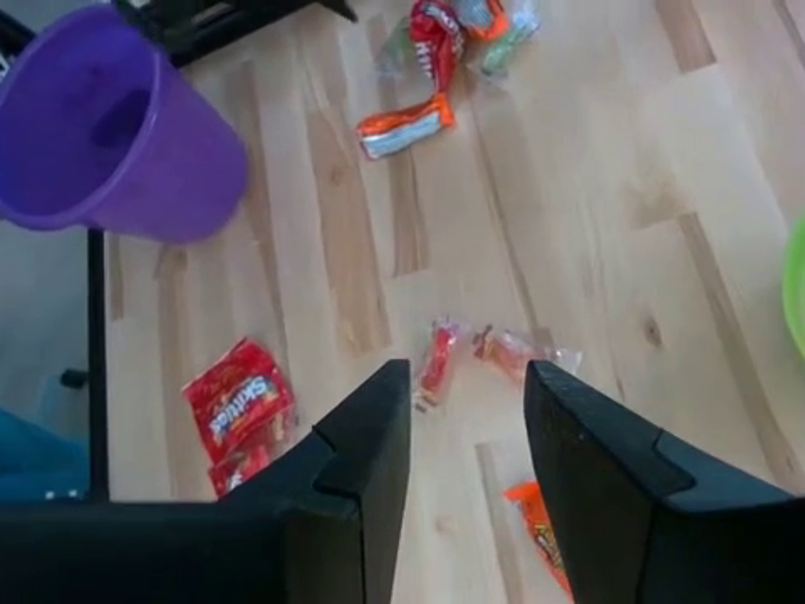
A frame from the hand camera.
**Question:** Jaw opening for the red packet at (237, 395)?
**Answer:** 8.1 centimeters

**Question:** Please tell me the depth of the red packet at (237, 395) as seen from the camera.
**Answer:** 41.8 centimeters

